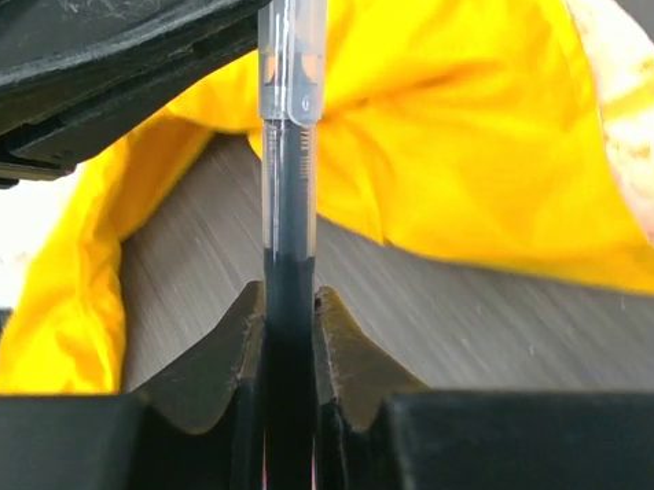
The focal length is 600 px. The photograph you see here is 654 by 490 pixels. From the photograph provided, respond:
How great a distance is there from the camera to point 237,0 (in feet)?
0.31

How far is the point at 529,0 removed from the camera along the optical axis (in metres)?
0.42

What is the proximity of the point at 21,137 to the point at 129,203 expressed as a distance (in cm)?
40.9

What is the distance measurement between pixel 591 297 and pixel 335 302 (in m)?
0.31

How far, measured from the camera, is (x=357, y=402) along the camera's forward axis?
78mm

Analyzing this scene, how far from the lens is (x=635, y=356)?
371 millimetres

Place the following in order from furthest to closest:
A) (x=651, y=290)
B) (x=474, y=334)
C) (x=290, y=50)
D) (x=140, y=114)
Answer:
(x=474, y=334), (x=651, y=290), (x=140, y=114), (x=290, y=50)

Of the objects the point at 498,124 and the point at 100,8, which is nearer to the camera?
the point at 100,8

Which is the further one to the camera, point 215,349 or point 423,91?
point 423,91

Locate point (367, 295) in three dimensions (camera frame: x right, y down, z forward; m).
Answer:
(0.030, 0.038, 0.446)

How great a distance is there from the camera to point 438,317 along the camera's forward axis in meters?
0.42

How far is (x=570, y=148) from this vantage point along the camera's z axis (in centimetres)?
41.7

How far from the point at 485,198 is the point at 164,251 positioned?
290 mm

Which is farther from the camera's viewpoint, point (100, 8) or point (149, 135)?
point (149, 135)

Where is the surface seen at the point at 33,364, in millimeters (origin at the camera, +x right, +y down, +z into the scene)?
(-253, 103, 503)

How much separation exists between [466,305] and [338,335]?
12.80 inches

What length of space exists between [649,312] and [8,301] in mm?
536

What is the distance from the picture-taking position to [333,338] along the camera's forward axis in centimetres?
10.6

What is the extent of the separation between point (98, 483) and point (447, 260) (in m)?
0.41

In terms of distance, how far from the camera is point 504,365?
1.296ft

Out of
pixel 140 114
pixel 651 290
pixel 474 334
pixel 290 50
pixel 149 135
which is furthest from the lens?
pixel 149 135

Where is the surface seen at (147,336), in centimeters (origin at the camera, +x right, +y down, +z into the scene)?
(-15.3, 7.9, 50.4)

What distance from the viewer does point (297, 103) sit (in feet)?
0.33
